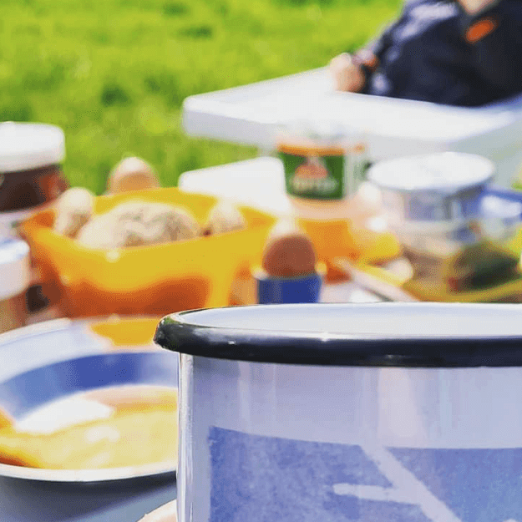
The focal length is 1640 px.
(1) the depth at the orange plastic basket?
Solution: Its depth is about 1174 mm.
